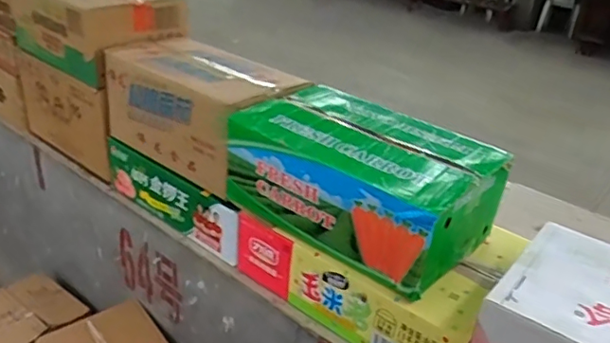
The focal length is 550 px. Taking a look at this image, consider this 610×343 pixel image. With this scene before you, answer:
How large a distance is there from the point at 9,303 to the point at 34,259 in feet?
0.807

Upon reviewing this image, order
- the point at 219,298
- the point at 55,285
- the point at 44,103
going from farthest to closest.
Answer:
the point at 55,285 > the point at 44,103 > the point at 219,298

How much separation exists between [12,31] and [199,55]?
0.546 m

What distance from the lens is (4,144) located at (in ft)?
5.238

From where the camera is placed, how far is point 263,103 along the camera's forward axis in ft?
3.218

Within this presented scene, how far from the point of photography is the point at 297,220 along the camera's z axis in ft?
2.992

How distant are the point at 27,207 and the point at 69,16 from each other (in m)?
0.718

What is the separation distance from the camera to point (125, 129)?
1.177 metres

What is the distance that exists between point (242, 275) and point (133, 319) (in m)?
0.419

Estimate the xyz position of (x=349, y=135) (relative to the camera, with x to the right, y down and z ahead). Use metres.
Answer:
(0.075, -0.061, 0.923)

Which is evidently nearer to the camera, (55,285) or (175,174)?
(175,174)

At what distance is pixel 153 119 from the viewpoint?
1.101 m

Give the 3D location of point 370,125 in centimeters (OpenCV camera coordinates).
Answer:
(11.3, -7.9, 95.2)

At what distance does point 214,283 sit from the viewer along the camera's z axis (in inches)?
43.14

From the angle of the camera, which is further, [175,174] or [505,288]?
[175,174]

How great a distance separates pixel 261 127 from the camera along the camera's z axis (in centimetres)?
90.1

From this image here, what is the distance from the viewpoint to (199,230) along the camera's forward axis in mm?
1104

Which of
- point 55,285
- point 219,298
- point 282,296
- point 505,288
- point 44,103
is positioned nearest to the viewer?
point 505,288

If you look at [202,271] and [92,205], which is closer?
[202,271]

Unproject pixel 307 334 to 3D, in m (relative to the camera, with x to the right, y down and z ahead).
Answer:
(0.004, 0.286, 0.966)

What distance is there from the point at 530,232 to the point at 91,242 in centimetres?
107.5

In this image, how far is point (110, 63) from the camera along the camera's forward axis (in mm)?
1139

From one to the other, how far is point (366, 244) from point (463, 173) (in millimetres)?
178
